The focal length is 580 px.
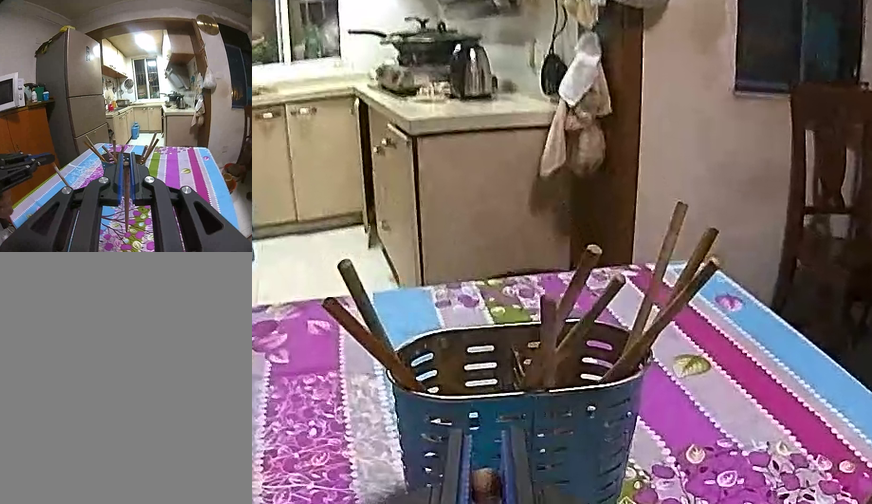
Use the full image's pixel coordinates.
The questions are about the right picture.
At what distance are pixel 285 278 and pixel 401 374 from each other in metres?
2.479

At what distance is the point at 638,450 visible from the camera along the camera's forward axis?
46.3cm

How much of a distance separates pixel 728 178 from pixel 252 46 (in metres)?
2.775

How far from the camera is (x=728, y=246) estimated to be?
192.3cm

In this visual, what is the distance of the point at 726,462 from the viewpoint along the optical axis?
0.453 m

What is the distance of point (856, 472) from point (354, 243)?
2.783 meters

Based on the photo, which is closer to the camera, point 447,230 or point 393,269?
point 447,230

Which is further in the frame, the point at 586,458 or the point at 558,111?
the point at 558,111

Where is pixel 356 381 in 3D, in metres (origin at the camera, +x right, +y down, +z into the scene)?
(-0.196, 0.124, 0.527)

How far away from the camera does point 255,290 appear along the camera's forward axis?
2.342 m

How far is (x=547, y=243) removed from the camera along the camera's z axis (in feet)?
6.416

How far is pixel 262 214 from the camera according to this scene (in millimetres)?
2840

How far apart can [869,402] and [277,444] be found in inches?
22.47

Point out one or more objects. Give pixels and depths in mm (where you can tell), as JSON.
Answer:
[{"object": "blue perforated holder", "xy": [523, 433]}, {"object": "worktop", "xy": [258, 461], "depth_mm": 409}]

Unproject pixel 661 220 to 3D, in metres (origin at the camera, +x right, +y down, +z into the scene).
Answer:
(0.303, -0.095, 1.745)

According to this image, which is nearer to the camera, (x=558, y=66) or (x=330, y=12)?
(x=558, y=66)

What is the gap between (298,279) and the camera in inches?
96.58

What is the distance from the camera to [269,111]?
2679 millimetres
